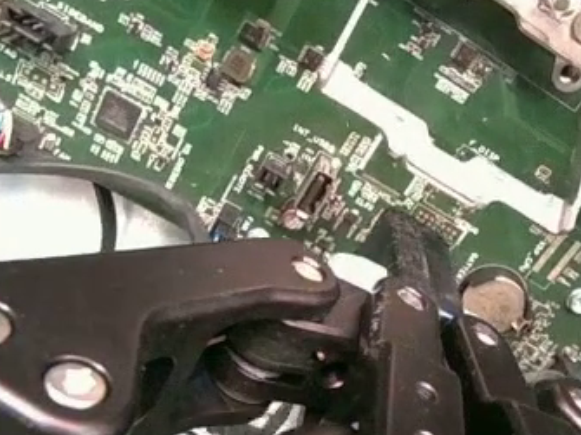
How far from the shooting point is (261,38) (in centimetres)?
19.0

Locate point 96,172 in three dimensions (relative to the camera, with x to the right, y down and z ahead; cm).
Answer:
(-5.5, -1.2, 20.3)

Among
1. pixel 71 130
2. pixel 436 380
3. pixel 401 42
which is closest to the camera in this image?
pixel 436 380

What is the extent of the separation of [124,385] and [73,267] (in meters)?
0.021

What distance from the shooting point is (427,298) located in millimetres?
128

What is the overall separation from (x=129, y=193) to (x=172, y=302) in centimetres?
12.8

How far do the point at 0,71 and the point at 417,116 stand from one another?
0.385ft

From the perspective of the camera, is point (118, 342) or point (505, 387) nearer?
point (118, 342)

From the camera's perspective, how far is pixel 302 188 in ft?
0.629

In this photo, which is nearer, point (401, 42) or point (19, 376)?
point (19, 376)

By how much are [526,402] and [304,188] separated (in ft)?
0.326

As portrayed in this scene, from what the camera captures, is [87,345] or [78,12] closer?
[87,345]

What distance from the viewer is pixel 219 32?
0.633 ft

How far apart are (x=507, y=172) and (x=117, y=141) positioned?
0.114m

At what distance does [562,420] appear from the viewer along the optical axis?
0.098 metres

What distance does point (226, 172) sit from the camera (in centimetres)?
20.7

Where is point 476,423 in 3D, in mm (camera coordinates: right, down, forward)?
(29, 32, 102)

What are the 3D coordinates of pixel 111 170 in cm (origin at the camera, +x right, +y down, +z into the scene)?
(-5.0, -1.3, 20.3)

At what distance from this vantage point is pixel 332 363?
115 mm

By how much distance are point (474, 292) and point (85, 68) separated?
0.129 meters

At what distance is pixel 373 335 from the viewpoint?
0.108 metres

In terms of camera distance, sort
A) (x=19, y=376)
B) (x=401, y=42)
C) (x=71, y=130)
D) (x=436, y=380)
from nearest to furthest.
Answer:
(x=19, y=376), (x=436, y=380), (x=401, y=42), (x=71, y=130)

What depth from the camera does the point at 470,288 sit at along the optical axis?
0.204 meters
